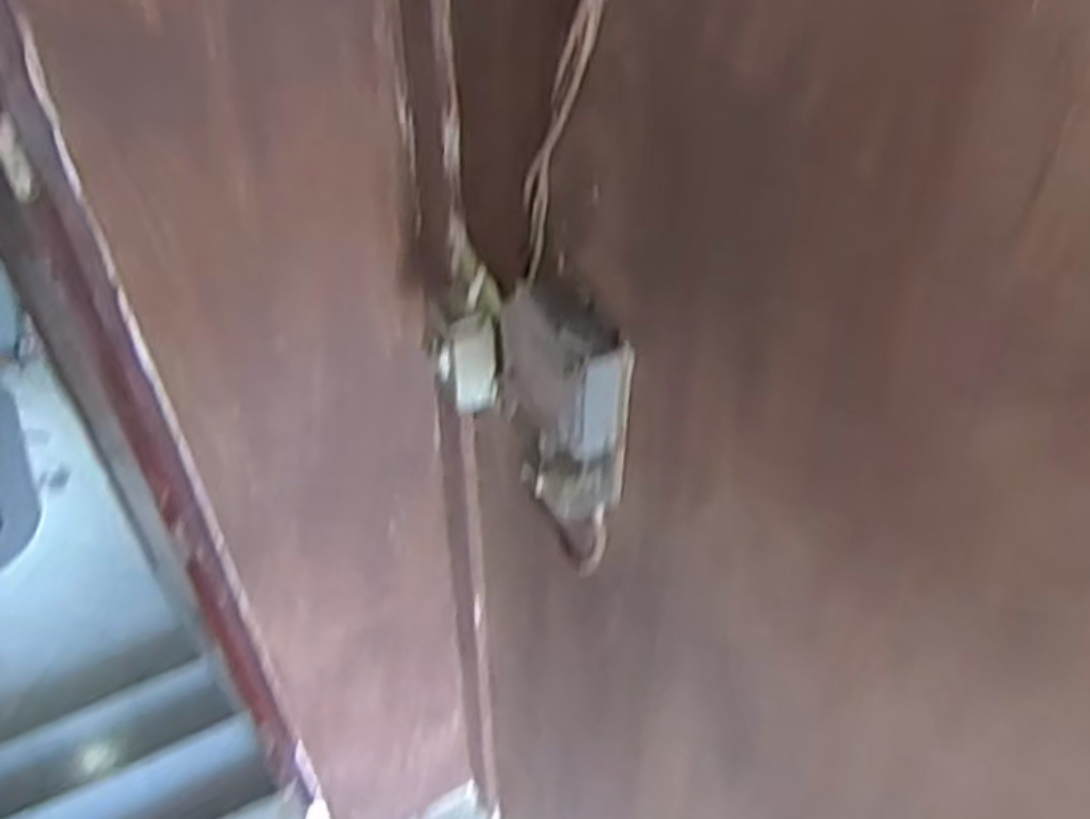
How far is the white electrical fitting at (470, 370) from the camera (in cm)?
122.8
